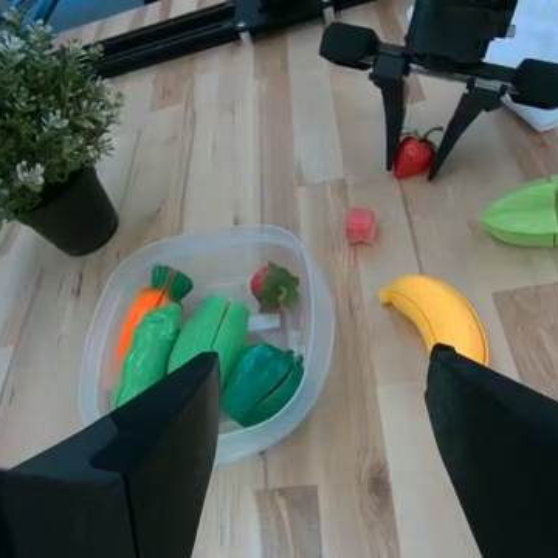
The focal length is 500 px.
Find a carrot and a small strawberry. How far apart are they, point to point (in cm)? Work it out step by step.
Carrot: at (141, 307), depth ≈ 36.7 cm
Small strawberry: at (272, 282), depth ≈ 35.9 cm
Offset across the image ≈ 9.7 cm
Depth offset = 36.7 − 35.9 = 0.8 cm
Total distance = √(offset across the image² + depth offset²) = √(9.7² + 0.8²) = 9.7 cm
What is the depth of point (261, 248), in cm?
37.9
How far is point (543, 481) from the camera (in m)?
0.07
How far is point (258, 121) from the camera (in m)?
0.54
